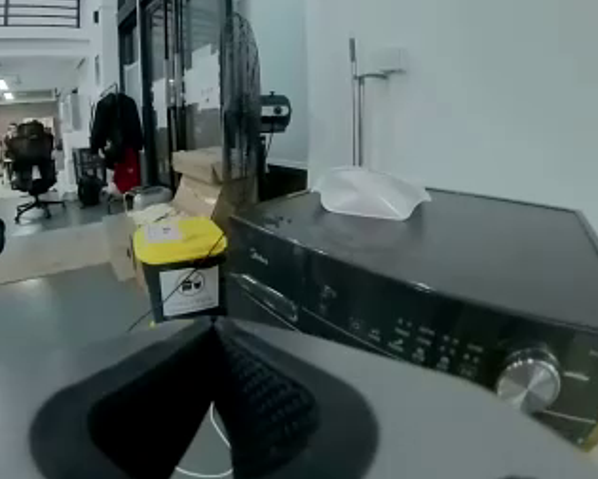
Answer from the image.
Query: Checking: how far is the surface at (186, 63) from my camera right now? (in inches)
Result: 85.9 inches
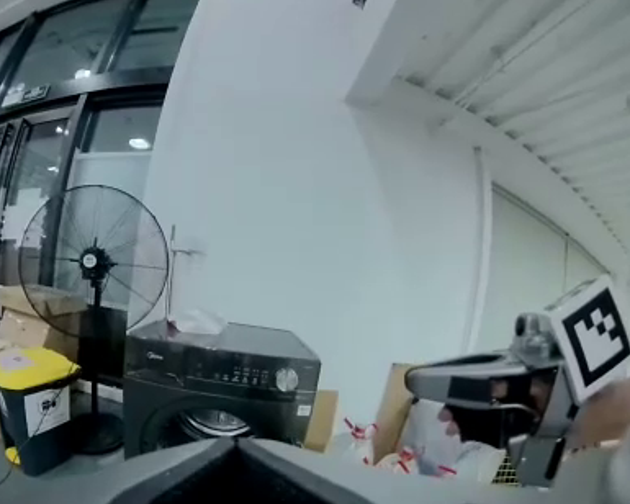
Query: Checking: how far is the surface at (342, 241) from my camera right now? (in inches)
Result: 62.2 inches
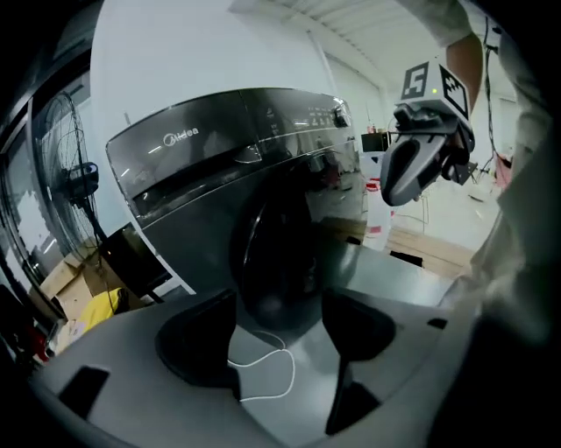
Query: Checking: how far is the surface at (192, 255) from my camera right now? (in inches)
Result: 7.0 inches
